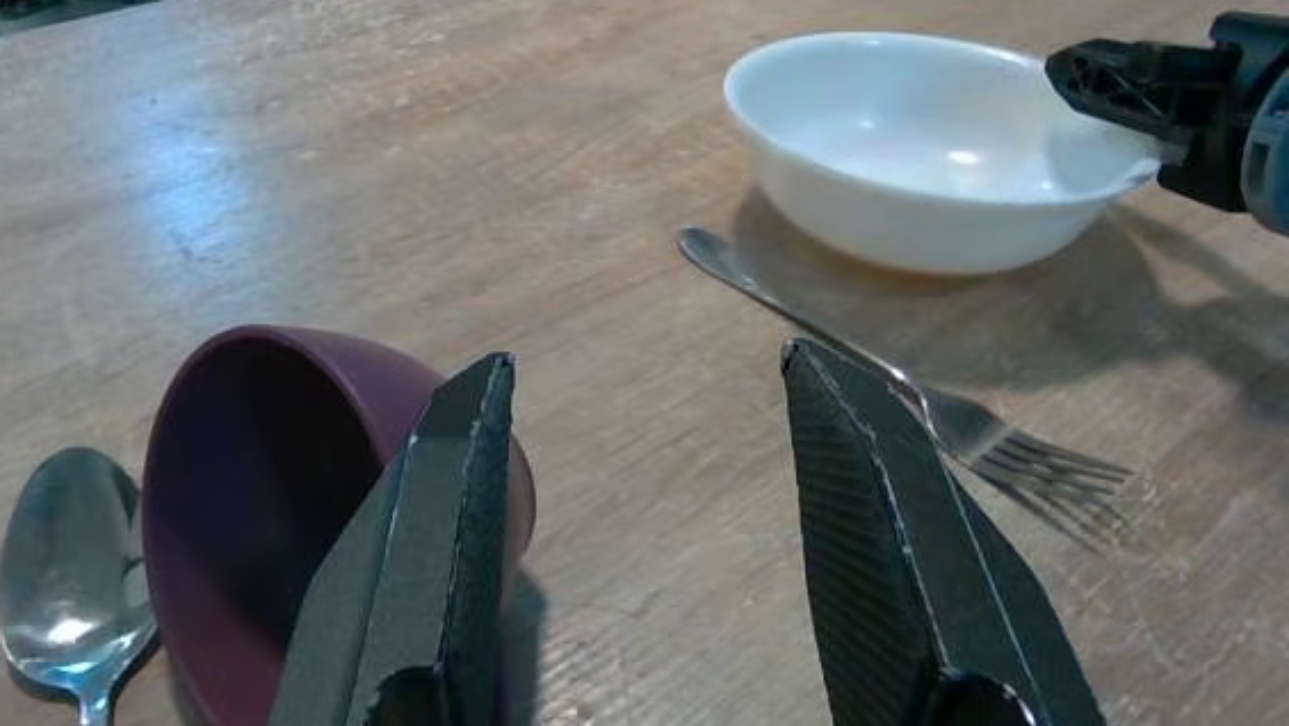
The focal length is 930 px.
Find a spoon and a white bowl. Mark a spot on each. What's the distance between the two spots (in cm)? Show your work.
Spoon: pixel (74, 608), depth ~ 23.3 cm
White bowl: pixel (915, 151), depth ~ 40.2 cm
Gap across the image ~ 30.9 cm
Depth gap = 40.2 - 23.3 = 16.9 cm
Distance = sqrt(gap across the image**2 + depth gap**2) = sqrt(30.9**2 + 16.9**2) = 35.2 cm
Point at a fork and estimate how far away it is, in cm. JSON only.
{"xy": [1068, 487], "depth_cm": 27.3}
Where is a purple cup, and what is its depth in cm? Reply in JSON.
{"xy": [281, 478], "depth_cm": 24.3}
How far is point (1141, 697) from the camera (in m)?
0.22
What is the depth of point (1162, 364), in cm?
31.5
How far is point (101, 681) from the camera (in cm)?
22.8
